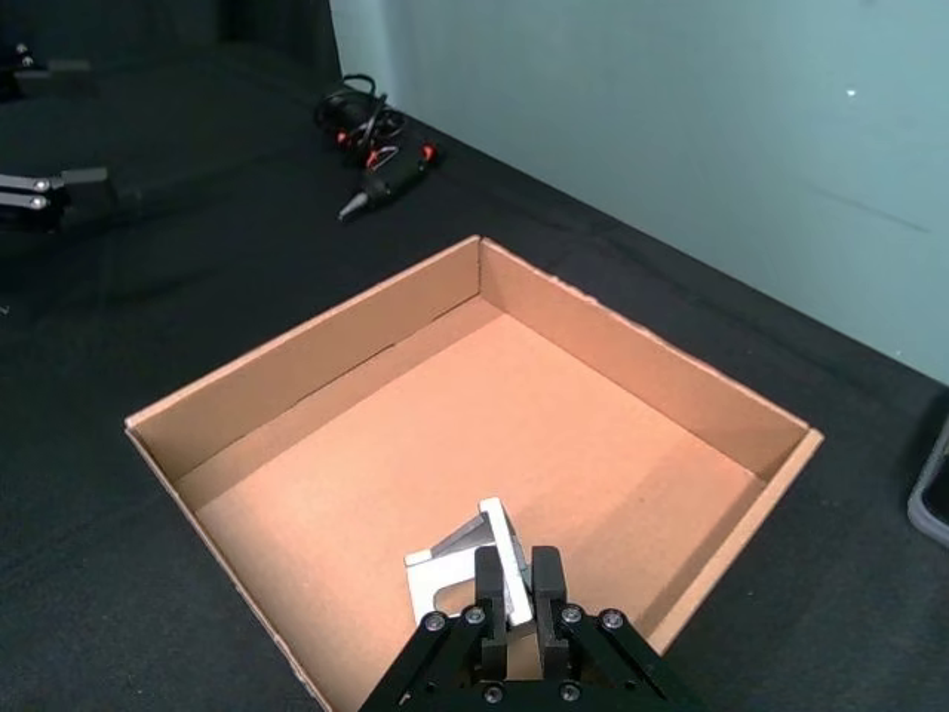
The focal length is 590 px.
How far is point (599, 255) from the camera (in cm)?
39.0
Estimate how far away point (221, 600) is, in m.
0.222
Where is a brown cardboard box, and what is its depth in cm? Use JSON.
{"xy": [469, 381], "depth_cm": 30.5}
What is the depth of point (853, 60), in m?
0.497
